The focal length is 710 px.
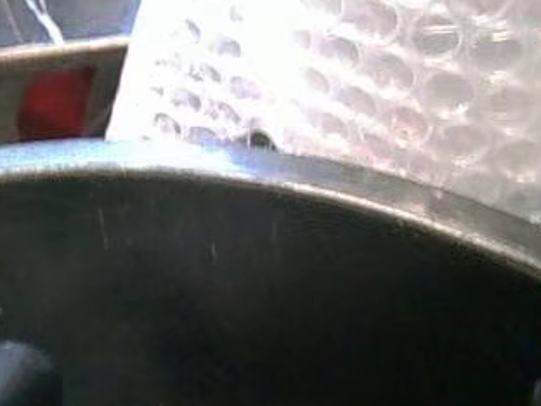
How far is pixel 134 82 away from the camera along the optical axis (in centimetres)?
18.2

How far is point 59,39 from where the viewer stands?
0.331 metres

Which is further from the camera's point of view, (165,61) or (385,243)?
(165,61)

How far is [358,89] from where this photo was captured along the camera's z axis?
131 mm

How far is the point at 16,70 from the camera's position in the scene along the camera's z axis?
0.322m

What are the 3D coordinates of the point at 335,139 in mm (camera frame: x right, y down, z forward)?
(12, -12, 141)

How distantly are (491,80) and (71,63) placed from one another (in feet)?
0.794

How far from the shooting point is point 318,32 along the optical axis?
128mm

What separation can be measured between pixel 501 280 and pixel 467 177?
0.077 feet

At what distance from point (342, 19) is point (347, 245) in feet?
0.127

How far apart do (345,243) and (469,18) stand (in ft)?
0.137

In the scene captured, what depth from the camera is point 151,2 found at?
0.168 metres

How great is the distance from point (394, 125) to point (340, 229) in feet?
0.071

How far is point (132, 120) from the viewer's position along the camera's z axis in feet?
0.608

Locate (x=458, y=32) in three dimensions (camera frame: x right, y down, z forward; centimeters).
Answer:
(2.9, -2.6, 11.4)

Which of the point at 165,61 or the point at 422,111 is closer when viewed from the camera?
the point at 422,111

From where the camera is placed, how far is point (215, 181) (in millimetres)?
124

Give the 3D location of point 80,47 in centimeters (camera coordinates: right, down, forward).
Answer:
(-8.7, -7.0, 32.3)

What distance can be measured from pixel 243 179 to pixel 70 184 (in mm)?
33

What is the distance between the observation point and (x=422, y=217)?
4.53 inches
